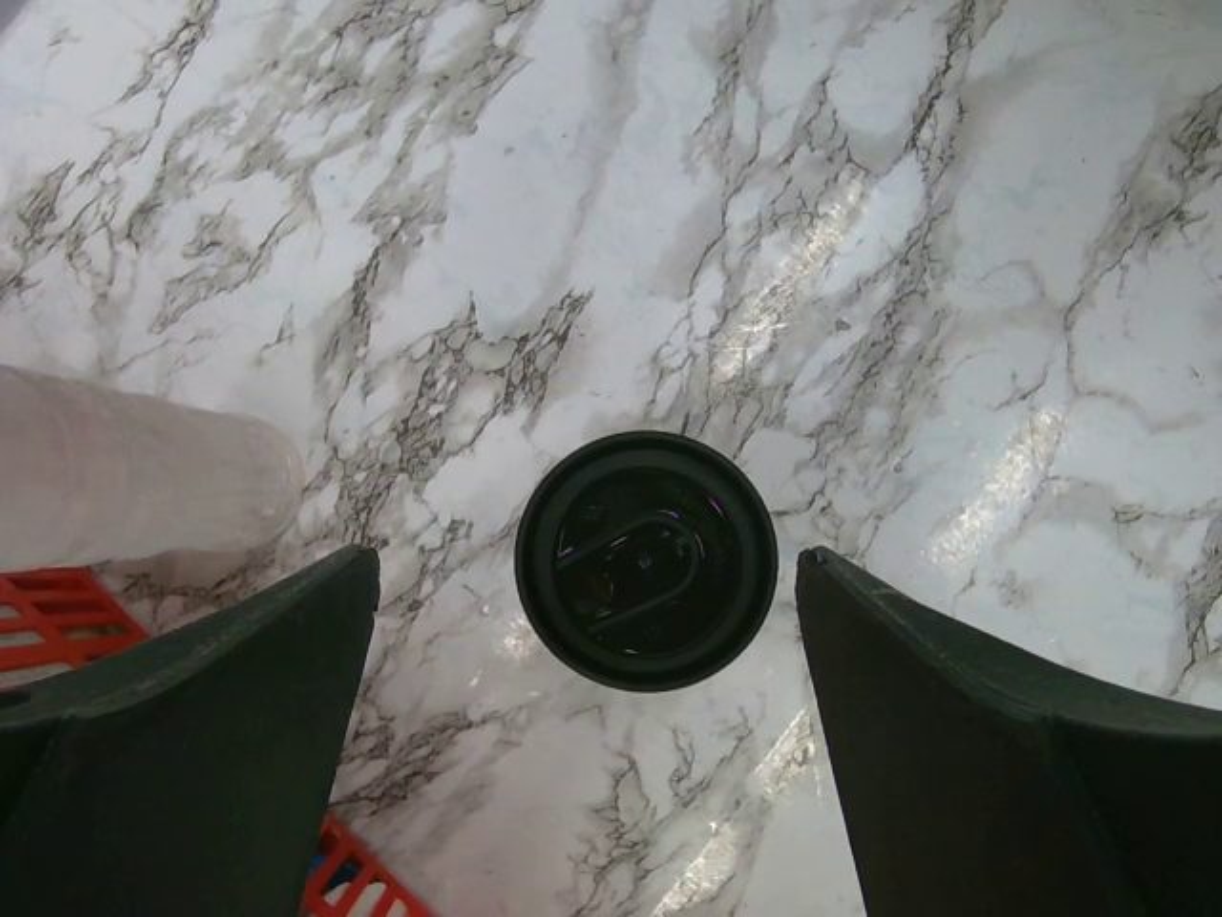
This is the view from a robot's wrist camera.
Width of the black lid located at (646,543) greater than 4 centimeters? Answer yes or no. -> yes
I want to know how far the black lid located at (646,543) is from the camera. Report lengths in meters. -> 0.244 meters
